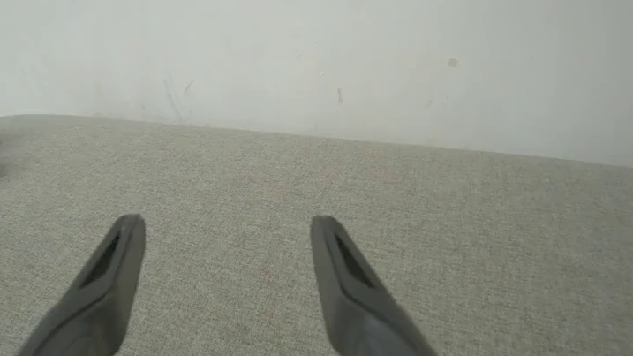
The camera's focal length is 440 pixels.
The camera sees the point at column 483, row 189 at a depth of 0.358 m.
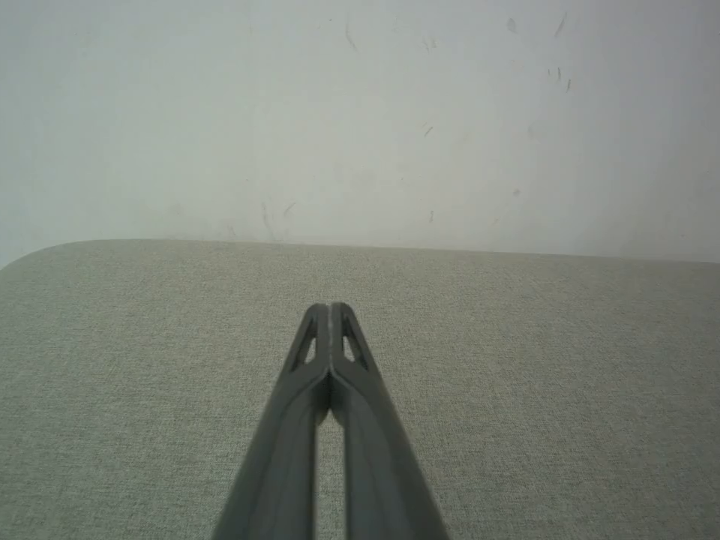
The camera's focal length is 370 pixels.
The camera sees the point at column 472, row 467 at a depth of 0.214 m.
